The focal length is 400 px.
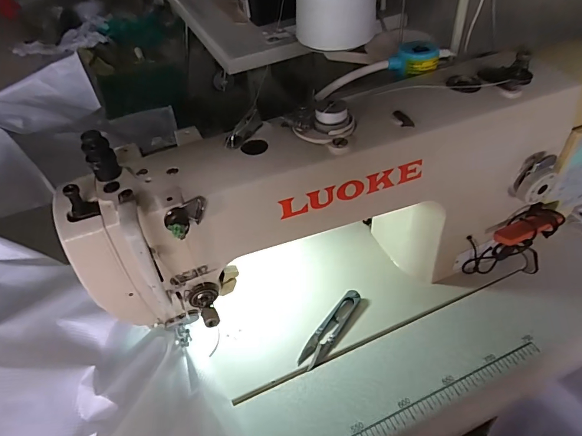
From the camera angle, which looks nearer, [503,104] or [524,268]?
[503,104]

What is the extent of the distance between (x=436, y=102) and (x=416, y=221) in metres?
0.143

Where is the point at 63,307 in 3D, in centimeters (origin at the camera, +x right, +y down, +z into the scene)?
(-22.5, 8.9, 40.0)

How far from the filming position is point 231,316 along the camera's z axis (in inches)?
18.10

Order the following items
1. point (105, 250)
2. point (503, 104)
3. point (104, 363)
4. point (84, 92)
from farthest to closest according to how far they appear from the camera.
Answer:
point (84, 92)
point (104, 363)
point (503, 104)
point (105, 250)

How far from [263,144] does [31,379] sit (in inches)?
10.77

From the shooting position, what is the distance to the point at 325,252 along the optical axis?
529mm

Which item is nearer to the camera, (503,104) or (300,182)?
(300,182)

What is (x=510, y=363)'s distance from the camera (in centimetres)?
40.1

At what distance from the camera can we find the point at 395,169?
12.92 inches

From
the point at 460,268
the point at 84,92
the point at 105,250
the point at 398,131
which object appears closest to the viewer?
the point at 105,250

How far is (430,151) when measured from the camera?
1.096 ft

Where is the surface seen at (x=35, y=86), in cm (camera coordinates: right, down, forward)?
(-87.6, -45.1, 138.0)

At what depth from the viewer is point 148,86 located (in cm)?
268.9

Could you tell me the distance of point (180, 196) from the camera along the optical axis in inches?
11.03

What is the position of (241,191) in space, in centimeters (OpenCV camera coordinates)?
(-3.6, -1.9, 29.1)

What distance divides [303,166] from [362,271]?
0.786 ft

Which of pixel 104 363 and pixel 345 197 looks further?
pixel 104 363

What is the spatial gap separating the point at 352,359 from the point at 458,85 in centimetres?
28.4

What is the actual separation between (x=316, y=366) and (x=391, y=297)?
0.124 meters

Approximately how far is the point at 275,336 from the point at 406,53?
1.076 ft

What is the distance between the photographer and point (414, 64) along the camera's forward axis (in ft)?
1.315

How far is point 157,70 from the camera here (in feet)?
8.673
